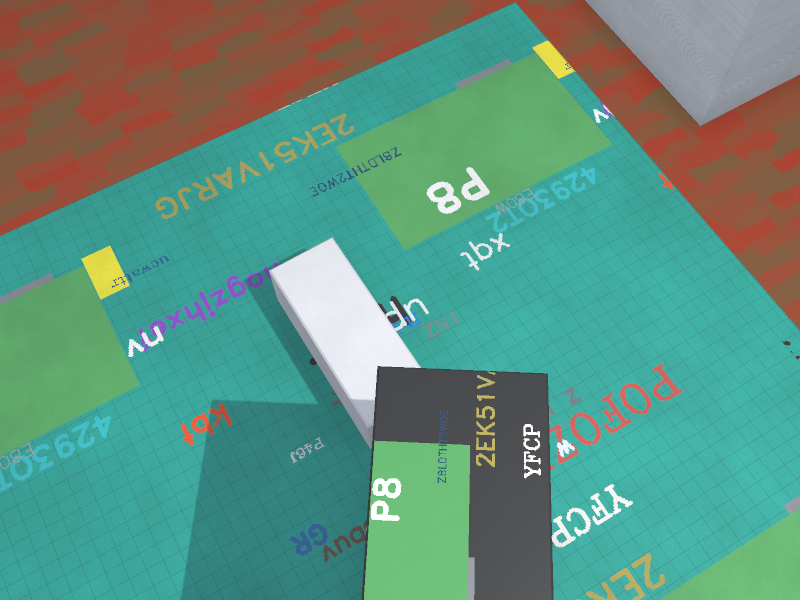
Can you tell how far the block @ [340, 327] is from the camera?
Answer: 46.0cm
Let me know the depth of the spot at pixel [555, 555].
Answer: 44.4cm
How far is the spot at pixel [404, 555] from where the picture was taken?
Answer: 28.2cm
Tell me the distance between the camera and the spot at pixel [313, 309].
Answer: 46.5cm
